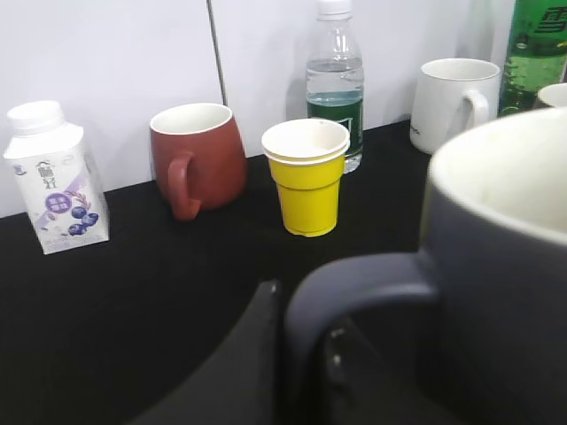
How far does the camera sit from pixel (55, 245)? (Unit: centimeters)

About 37.7 centimeters

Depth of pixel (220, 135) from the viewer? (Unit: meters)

About 0.389 meters

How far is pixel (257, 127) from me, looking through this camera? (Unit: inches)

About 19.5 inches

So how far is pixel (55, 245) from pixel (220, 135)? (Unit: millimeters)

About 170 millimeters

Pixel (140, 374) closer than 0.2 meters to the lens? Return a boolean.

False

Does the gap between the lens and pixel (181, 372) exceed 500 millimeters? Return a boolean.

False

